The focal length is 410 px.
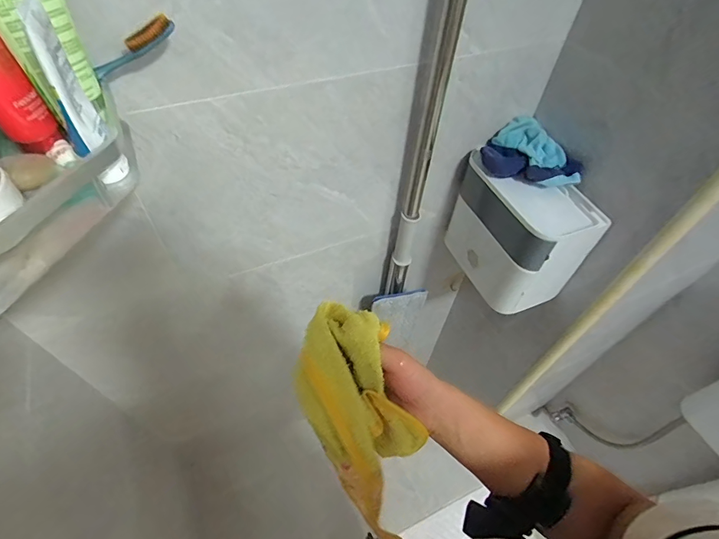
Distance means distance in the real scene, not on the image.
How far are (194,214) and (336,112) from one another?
0.23 metres

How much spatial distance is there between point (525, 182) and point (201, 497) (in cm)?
115.3

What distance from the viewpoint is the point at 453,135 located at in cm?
64.0

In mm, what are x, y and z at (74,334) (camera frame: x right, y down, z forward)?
(-448, 101, 638)

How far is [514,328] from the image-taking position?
3.096 ft

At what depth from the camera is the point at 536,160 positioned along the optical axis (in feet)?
2.00

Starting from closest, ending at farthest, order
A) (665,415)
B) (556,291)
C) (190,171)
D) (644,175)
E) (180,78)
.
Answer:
(180,78) → (190,171) → (644,175) → (556,291) → (665,415)

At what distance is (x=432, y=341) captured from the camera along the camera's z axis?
1373 mm

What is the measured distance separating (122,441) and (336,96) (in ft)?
2.43

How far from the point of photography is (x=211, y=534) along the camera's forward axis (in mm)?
1113

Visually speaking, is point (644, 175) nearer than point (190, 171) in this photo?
No

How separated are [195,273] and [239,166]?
8.33 inches

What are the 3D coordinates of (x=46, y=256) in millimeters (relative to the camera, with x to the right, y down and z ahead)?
(-230, -9, 300)

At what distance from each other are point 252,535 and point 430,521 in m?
0.52

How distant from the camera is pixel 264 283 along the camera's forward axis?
72.0 centimetres

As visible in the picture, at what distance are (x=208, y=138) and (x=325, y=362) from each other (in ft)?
0.99

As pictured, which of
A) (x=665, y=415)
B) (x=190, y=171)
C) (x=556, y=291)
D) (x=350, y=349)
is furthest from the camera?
(x=665, y=415)

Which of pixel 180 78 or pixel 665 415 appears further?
pixel 665 415

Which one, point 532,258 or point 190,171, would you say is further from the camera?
point 532,258

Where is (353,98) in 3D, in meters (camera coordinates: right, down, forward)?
(-0.007, -0.214, 0.507)

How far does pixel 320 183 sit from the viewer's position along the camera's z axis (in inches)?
23.49

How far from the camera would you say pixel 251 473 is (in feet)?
3.91

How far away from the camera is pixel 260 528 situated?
3.803ft
